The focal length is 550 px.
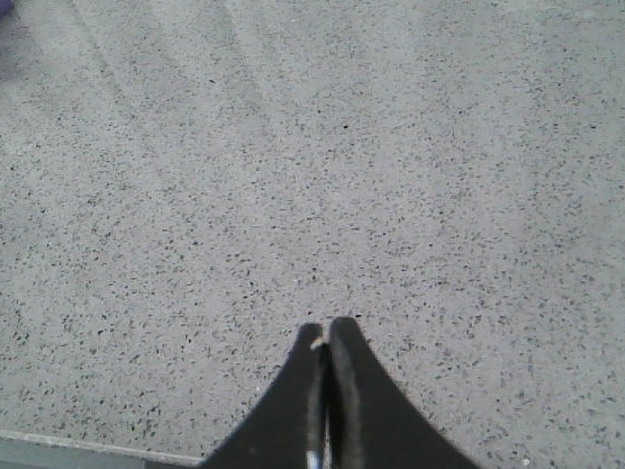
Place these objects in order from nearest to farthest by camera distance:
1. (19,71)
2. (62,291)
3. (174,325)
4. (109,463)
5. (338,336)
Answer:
1. (338,336)
2. (109,463)
3. (174,325)
4. (62,291)
5. (19,71)

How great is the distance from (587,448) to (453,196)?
0.142m

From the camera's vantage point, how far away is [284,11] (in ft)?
1.585

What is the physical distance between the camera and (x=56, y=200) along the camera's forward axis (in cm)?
36.4

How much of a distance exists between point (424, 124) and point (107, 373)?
0.233m

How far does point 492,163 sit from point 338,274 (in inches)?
4.53

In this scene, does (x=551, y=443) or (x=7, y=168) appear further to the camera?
(x=7, y=168)

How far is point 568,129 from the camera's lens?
32.6 centimetres

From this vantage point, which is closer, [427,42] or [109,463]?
[109,463]

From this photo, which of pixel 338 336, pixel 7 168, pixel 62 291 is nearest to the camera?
pixel 338 336

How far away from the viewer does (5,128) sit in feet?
1.416

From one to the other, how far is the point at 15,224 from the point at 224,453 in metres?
0.337

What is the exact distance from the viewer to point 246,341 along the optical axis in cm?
27.0

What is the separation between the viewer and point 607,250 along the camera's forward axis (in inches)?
10.52

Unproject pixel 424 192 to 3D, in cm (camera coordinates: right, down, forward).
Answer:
(6.4, -2.4, 31.3)

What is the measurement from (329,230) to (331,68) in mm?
162

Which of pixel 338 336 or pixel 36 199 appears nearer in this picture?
pixel 338 336

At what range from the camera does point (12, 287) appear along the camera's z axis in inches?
12.60

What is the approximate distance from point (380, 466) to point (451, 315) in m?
0.202

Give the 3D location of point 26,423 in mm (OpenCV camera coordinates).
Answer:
(-131, 86, 262)

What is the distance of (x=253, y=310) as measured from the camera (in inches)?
11.03

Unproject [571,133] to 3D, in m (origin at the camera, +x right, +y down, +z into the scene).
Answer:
(0.153, -0.060, 0.323)

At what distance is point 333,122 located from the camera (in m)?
0.369
